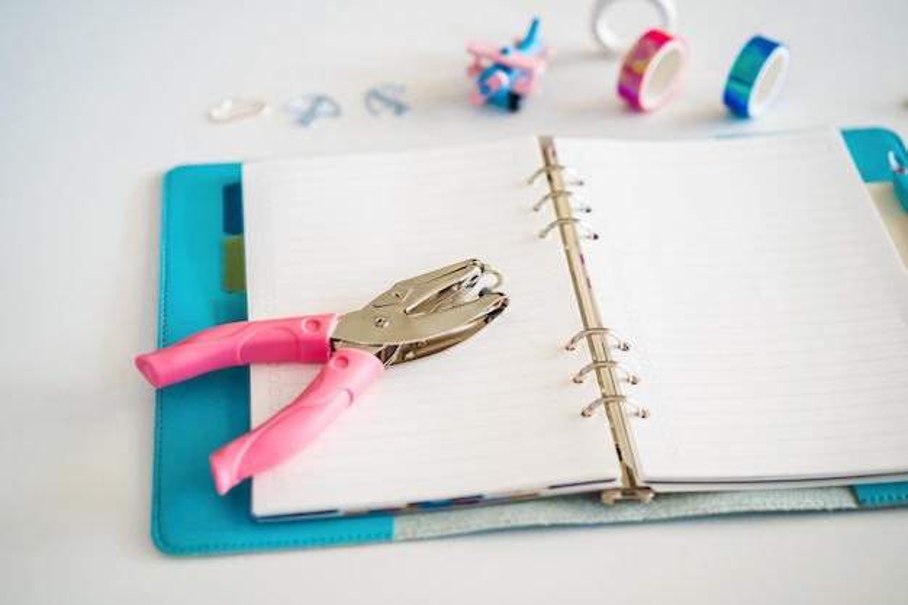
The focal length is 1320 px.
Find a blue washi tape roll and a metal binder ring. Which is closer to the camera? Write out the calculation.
Blue washi tape roll: at (756, 77), depth ≈ 65.2 cm
Metal binder ring: at (615, 401), depth ≈ 53.2 cm
Depths: 53.2 < 65.2
Closer: metal binder ring
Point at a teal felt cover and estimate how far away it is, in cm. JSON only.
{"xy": [212, 393], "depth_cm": 54.6}
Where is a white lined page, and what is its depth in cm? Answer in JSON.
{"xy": [443, 393], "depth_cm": 54.1}
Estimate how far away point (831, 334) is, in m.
0.565
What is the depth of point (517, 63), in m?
0.655
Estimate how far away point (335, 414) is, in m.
0.522
